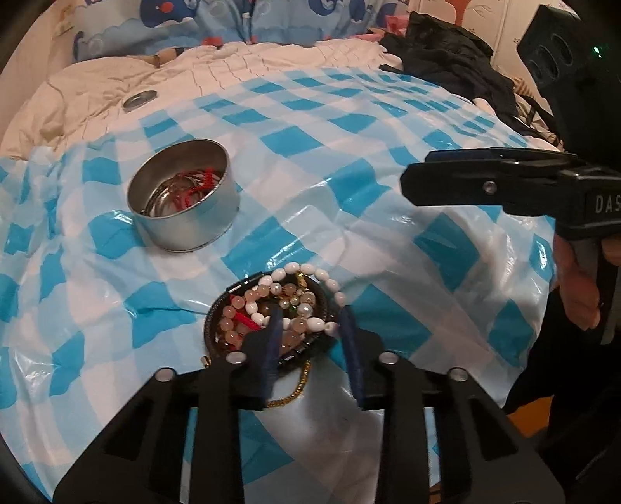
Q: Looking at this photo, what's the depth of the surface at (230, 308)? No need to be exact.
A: 0.14 m
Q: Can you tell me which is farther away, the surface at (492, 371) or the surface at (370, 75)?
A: the surface at (370, 75)
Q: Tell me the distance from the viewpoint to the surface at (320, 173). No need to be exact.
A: 0.22 m
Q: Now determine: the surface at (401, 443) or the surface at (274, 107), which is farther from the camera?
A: the surface at (274, 107)
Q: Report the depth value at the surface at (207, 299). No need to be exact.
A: 0.16 m
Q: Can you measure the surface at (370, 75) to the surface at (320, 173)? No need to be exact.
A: 0.61 m
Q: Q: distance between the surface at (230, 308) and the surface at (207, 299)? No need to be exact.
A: 0.03 m
